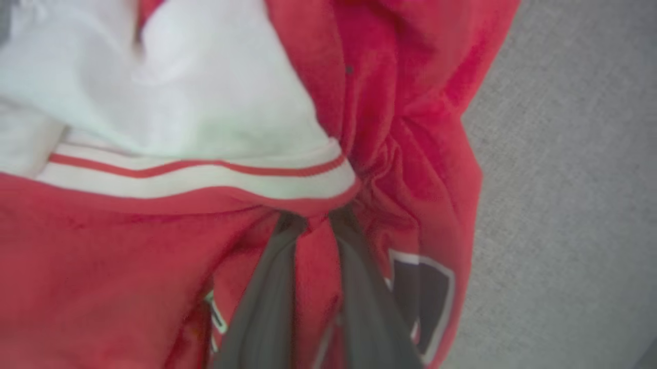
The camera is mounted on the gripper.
the point at (x=565, y=118) camera depth (cm):
10.8
the point at (x=556, y=75) camera depth (cm):
10.5
the point at (x=585, y=12) camera depth (cm):
10.2
